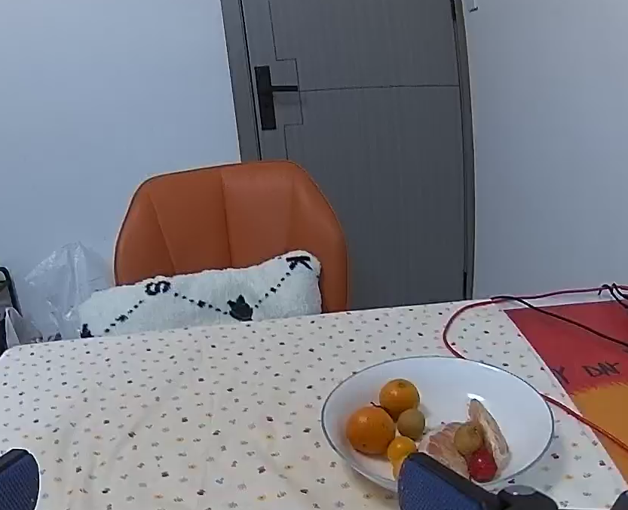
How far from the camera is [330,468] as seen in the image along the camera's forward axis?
1.509 ft

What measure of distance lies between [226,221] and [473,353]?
2.267ft

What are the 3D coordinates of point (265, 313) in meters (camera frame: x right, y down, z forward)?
(-0.092, 0.112, 1.075)

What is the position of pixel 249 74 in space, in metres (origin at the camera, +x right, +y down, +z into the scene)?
(-0.215, -0.656, 1.958)

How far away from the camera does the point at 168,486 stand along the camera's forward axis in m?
0.439

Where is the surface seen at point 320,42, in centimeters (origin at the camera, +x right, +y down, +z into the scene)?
(4.6, -77.2, 195.3)

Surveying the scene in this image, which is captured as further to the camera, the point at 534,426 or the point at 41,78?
the point at 41,78

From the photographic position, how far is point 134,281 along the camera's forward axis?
107.2 cm

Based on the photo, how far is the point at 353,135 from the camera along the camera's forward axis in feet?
6.755

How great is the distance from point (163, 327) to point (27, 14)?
154.1 centimetres

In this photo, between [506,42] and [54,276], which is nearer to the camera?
[506,42]

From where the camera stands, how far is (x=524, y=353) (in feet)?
2.057

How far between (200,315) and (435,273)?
139.9 centimetres

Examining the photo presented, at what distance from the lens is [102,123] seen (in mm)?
1956

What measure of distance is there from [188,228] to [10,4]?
1.408m

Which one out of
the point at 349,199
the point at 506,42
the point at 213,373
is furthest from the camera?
the point at 349,199

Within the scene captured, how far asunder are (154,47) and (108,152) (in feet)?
1.426

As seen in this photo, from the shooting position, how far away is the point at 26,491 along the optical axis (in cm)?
10.7

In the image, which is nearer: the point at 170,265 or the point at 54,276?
the point at 170,265

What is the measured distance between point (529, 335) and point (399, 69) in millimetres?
1541

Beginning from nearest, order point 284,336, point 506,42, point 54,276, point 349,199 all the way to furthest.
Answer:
point 284,336 → point 506,42 → point 54,276 → point 349,199

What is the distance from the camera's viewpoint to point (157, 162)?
2.020 meters

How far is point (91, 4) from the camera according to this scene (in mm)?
1828
